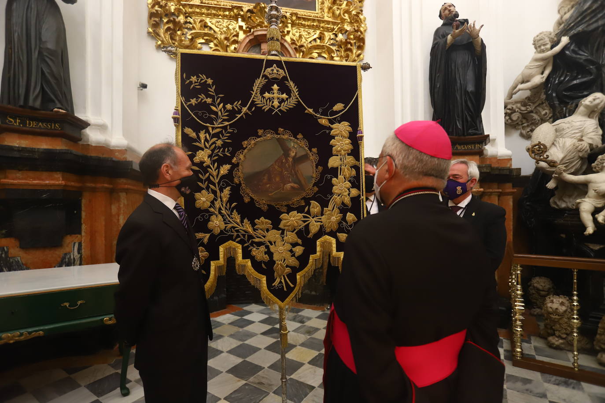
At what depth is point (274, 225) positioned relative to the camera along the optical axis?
86.7 inches

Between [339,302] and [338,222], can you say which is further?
[338,222]

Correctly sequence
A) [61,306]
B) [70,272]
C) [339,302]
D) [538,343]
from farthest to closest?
[538,343]
[70,272]
[61,306]
[339,302]

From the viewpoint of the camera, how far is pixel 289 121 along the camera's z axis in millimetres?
2258

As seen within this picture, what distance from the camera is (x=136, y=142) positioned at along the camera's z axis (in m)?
3.95

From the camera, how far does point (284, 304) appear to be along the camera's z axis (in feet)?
7.17

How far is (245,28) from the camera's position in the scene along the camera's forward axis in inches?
171

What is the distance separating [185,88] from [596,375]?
14.1 feet

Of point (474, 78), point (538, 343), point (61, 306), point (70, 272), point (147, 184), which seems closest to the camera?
point (147, 184)

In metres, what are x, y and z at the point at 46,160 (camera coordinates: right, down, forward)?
(-2.52, -0.40, 2.76)

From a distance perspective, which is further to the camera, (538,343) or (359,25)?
(359,25)

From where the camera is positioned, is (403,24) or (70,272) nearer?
(70,272)

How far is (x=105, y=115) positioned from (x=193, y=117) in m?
2.09

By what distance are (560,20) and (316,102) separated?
195 inches

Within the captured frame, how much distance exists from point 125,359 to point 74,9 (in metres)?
3.94

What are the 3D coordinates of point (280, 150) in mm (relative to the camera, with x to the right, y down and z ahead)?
(-175, -405, 2215)

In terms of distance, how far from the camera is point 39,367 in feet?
8.86

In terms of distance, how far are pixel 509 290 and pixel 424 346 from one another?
12.4ft

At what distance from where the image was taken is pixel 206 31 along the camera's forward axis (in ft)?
13.8

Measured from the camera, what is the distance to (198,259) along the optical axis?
173 cm

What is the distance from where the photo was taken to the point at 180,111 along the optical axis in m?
2.09

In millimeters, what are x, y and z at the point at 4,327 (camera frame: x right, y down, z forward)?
(-2033, 861, 1917)

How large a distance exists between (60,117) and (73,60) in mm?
1024
